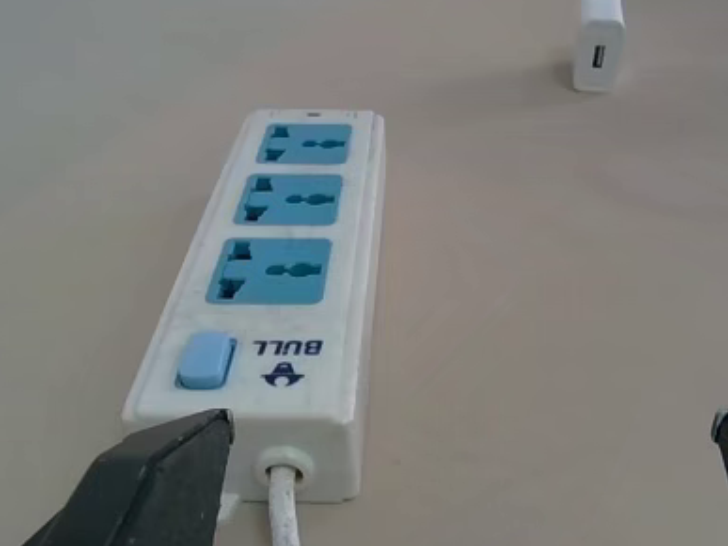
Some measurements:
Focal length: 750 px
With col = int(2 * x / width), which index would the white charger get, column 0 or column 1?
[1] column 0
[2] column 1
2
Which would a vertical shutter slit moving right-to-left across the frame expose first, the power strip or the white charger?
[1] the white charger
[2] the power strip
1
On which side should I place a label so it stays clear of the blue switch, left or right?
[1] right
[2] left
1
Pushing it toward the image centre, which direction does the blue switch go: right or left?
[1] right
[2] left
1
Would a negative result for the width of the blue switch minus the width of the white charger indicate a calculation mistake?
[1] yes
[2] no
2
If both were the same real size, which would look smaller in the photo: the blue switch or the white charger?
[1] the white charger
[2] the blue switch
1
